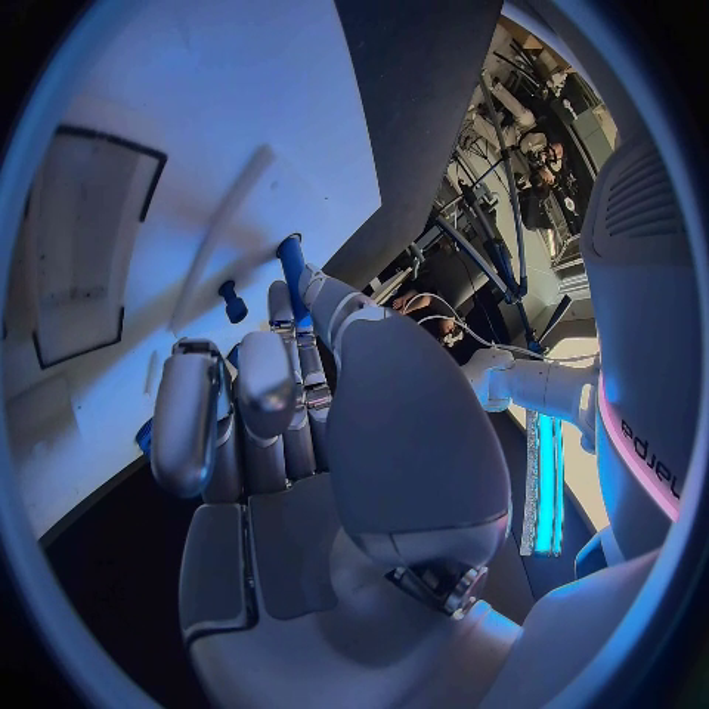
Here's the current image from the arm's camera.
The spot at pixel column 305, row 226 or the spot at pixel column 281, row 180: which one is farther away from the camera?
=> the spot at pixel column 305, row 226
Which has the larger depth value, the spot at pixel column 268, row 238 or the spot at pixel column 482, row 358?
=> the spot at pixel column 482, row 358
how far is the spot at pixel column 281, row 180 from the spot at pixel column 365, row 166 in real life
[cm] A rough figure will do.
=> 8 centimeters
The spot at pixel column 256, row 275 is how far from the camera? [cm] A rough figure will do.
=> 13 centimeters
Is the distance from the camera to the spot at pixel column 172, row 331 greater than the distance to the spot at pixel column 365, row 166? (Y/N)
=> N
what's the real distance the spot at pixel column 268, row 238 to the spot at pixel column 482, row 358
[cm] A rough figure will do.
=> 46 centimeters
